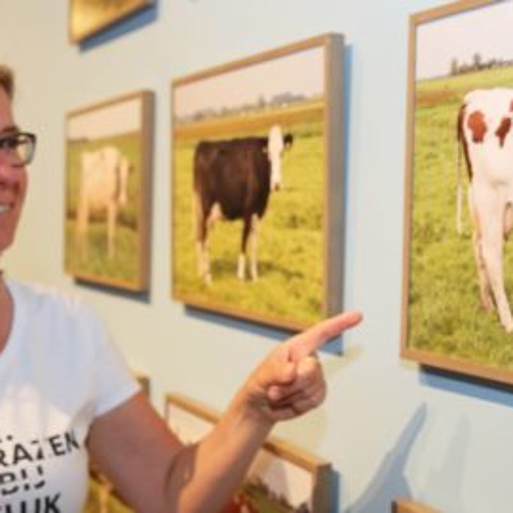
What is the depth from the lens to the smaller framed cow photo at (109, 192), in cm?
173.0
